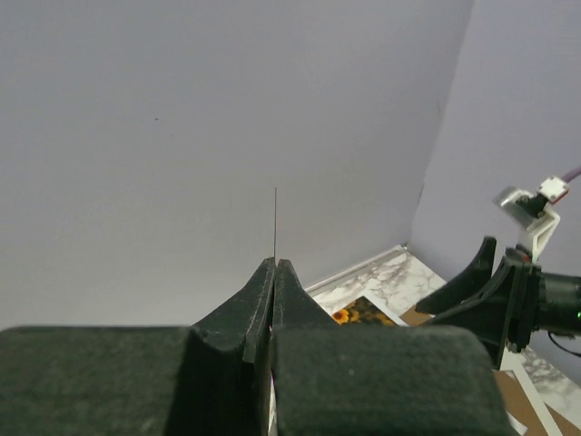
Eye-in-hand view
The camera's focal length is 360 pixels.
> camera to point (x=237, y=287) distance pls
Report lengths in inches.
29.7 in or so.
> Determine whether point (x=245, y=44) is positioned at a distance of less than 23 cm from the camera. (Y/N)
N
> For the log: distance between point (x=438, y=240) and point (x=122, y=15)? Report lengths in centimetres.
That's roughly 85.3 cm.
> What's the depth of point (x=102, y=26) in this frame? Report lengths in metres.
0.386 m, roughly.
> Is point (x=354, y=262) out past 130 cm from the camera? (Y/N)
N
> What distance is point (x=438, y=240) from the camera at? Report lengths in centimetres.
95.3 cm from the camera.
